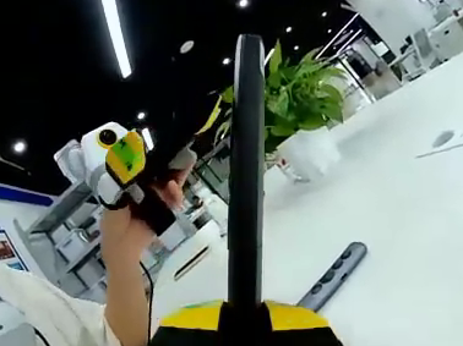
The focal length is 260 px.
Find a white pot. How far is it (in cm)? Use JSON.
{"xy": [309, 150], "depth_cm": 64.2}
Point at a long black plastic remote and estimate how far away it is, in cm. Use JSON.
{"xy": [336, 275], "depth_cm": 22.2}
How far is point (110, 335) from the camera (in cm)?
34.8
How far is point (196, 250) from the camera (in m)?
1.103
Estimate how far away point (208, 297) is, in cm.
45.4
